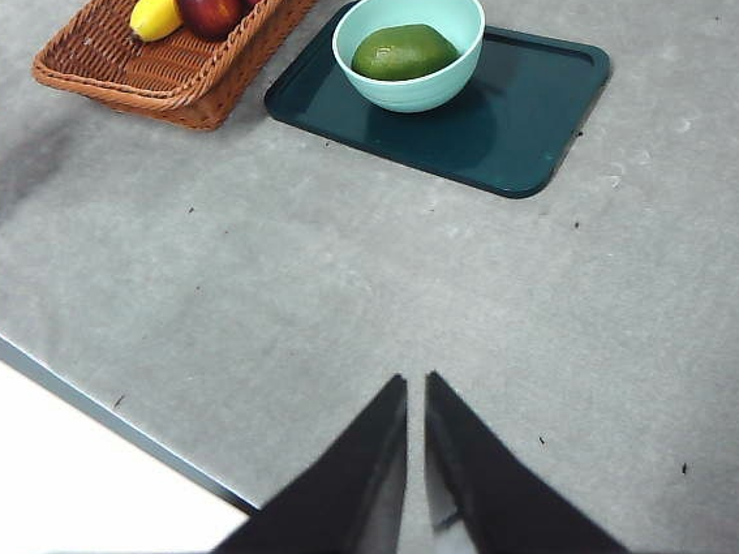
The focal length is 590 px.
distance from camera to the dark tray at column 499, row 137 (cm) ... 45.8
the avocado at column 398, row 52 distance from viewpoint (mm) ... 457
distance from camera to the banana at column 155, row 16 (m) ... 0.561
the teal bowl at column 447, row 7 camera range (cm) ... 48.7
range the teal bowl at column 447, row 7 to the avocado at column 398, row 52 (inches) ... 2.7
